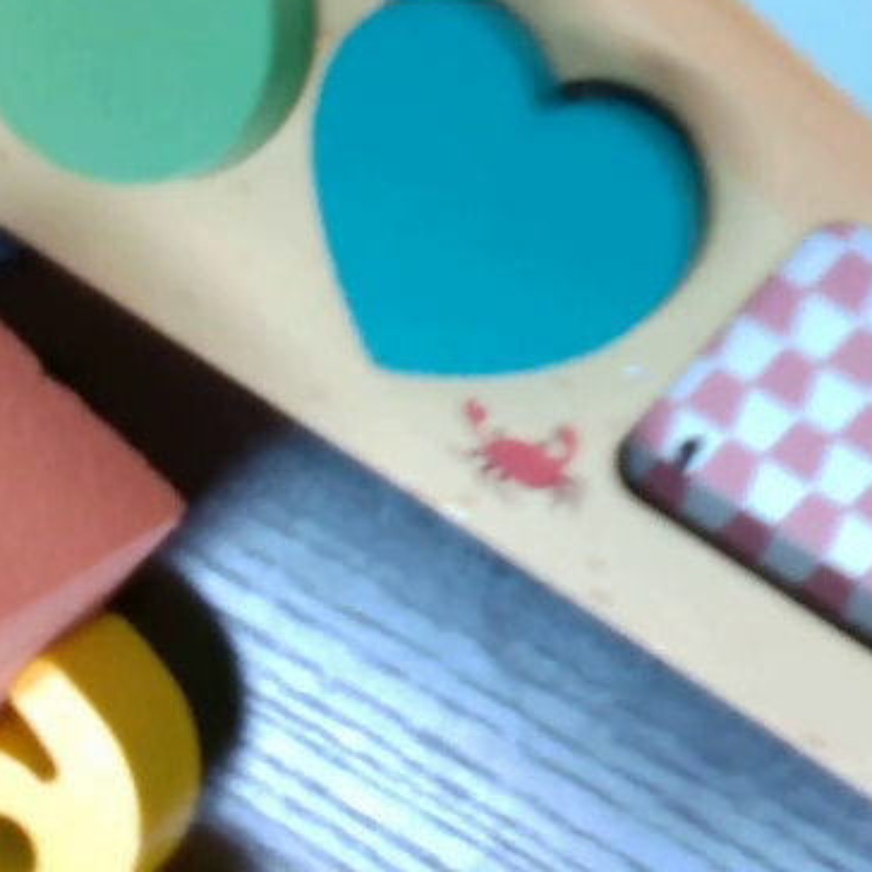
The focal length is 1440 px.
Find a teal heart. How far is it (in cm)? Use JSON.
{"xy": [513, 214], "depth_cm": 10.0}
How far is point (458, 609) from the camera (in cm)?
11.9
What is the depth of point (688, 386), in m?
0.108
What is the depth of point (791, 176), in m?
0.100
